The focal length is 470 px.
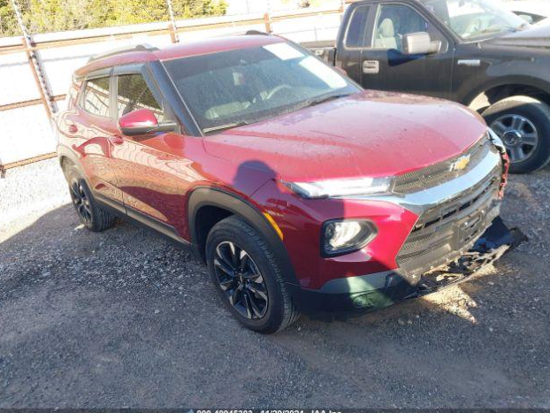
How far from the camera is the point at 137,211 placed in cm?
396

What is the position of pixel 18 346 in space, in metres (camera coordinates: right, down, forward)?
(-1.88, 1.02, 3.45)

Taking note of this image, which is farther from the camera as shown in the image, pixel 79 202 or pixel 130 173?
pixel 79 202

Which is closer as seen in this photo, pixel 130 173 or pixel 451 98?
pixel 130 173

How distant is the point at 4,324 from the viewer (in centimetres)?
376

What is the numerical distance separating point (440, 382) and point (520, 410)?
40 centimetres

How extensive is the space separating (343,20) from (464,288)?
4020mm

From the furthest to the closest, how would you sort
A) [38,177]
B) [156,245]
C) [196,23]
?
[196,23] > [38,177] > [156,245]

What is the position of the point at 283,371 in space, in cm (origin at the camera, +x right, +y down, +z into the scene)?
(5, 100, 285)

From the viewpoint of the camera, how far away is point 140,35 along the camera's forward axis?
9109 millimetres

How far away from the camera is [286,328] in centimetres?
320

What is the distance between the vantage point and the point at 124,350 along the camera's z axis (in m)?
3.24

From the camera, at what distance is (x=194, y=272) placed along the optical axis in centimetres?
407

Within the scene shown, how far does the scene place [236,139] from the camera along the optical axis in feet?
9.82

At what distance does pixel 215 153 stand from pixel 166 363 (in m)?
1.39

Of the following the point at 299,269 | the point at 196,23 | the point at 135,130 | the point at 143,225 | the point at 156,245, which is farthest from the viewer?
the point at 196,23

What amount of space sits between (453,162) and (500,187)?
805 millimetres

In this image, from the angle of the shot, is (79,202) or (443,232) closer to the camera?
(443,232)

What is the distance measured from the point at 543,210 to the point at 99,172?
402 centimetres

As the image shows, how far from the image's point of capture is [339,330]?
315 centimetres

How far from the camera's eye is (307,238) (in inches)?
97.4

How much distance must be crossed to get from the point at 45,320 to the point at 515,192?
4347 millimetres

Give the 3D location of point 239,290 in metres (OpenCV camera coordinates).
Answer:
(-0.24, 0.56, 3.15)
